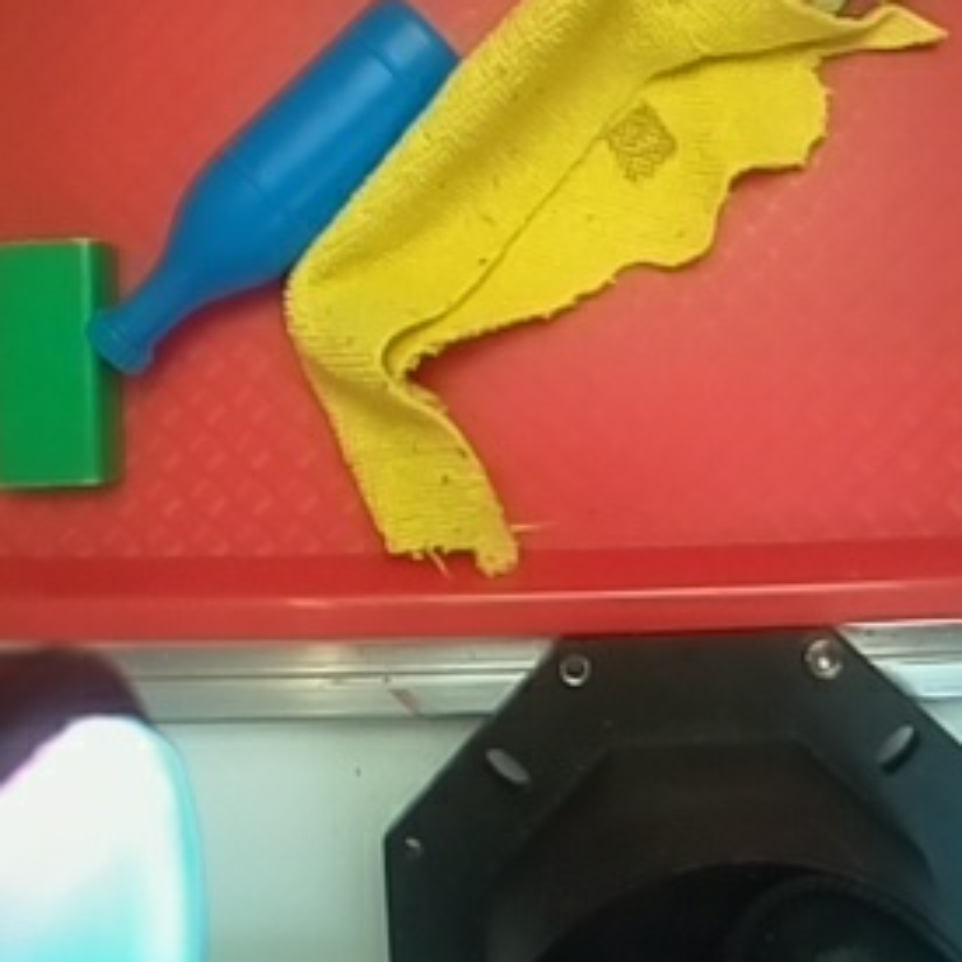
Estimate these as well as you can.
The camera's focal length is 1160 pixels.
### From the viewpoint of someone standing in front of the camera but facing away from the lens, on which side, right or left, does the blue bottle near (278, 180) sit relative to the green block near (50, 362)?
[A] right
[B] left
A

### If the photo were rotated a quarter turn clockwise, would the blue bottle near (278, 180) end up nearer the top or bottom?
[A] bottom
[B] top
B

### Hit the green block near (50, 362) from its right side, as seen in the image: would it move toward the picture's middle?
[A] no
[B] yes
A

